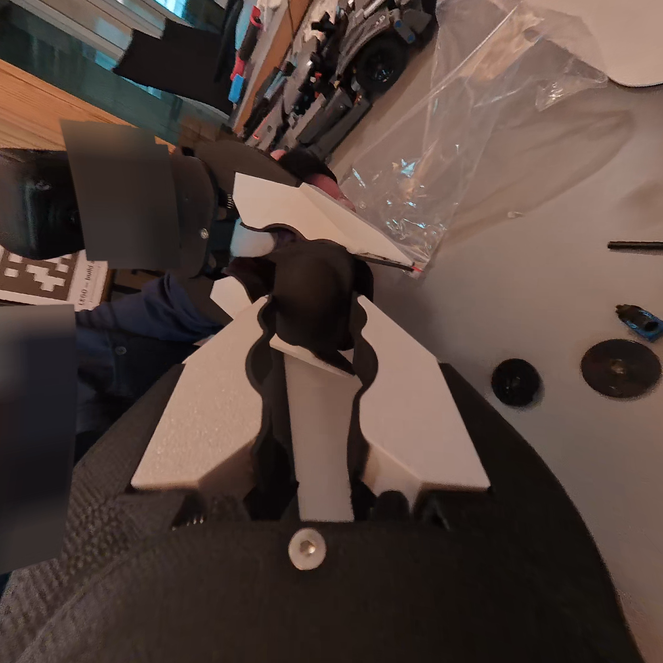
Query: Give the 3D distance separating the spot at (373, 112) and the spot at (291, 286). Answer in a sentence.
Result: I get 289 mm.
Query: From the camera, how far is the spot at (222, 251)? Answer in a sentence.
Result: The camera is 194 mm from the spot at (222, 251).
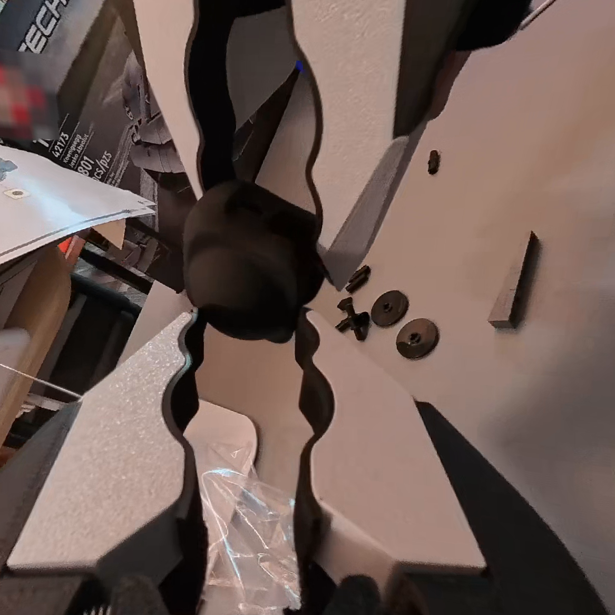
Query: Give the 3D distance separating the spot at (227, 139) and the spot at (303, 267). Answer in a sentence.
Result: I get 50 mm.
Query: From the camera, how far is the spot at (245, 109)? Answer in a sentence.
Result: The camera is 155 mm from the spot at (245, 109).
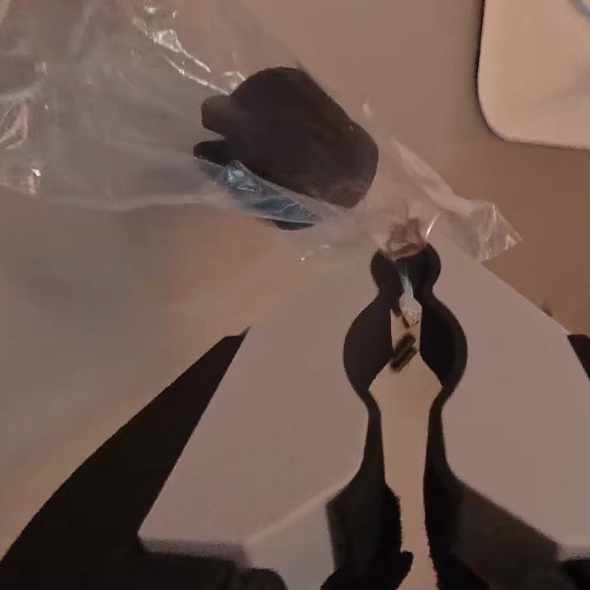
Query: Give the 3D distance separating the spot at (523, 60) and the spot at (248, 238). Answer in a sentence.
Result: I get 173 mm.
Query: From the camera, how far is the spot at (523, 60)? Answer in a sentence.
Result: The camera is 273 mm from the spot at (523, 60).
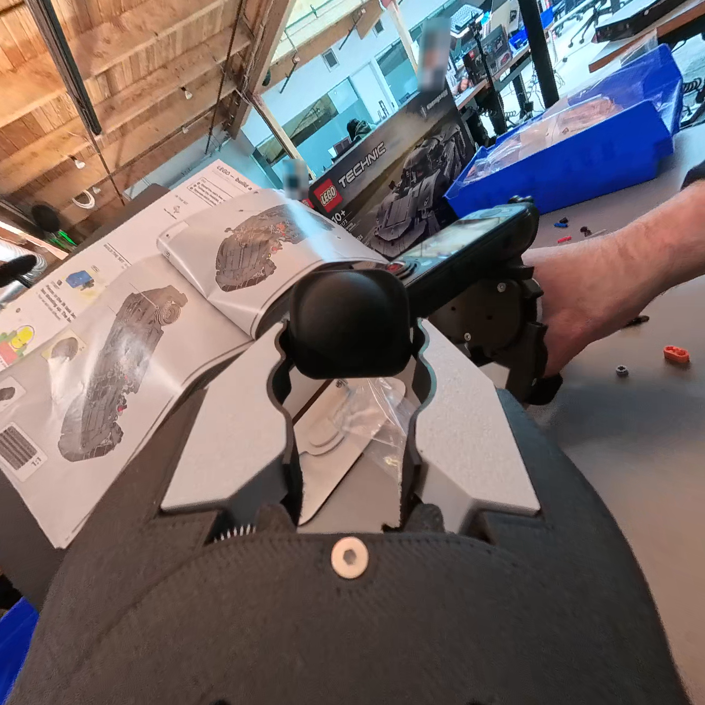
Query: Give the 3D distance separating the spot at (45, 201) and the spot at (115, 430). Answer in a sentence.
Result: I get 6903 mm.
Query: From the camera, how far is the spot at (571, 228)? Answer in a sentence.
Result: The camera is 429 mm from the spot at (571, 228).
